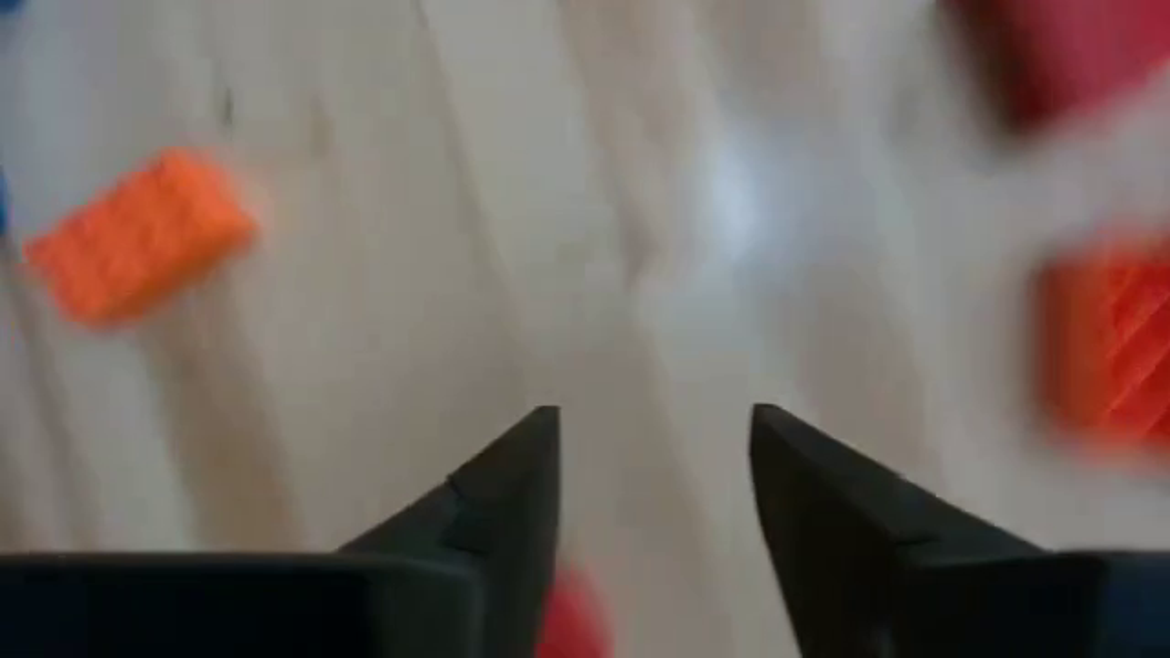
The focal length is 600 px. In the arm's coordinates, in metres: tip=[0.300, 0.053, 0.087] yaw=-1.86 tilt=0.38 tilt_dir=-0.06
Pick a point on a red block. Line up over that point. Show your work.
Red block: at (1079, 52)
Spot straight below the gripper: (654, 392)
Offset right in the image ≈ 0.114 m
Offset up in the image ≈ 0.095 m
Image right, in the arm's axes = (cos(yaw), sin(yaw)) = (cos(-1.86), sin(-1.86)) = (-0.285, -0.958)
Image up, in the arm's axes = (-sin(yaw), cos(yaw)) = (0.958, -0.285)
Move = offset right × image right + offset up × image up = 0.114 × (-0.285, -0.958) + 0.095 × (0.958, -0.285) = (0.059, -0.136) m
Goal = tip + move = (0.300, 0.053) + (0.059, -0.136) = (0.359, -0.083) m
Length of the move = √(0.059² + (-0.136)²) = 0.148 m
Lined up before moving (within 0.02 m)? 0.148 ≥ 0.02, so no
